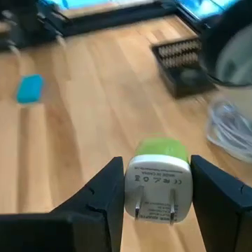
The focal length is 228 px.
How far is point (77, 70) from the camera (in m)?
0.465
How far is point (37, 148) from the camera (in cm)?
34.0
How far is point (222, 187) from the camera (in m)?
0.073
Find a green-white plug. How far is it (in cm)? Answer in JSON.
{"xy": [157, 177], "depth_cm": 9.2}
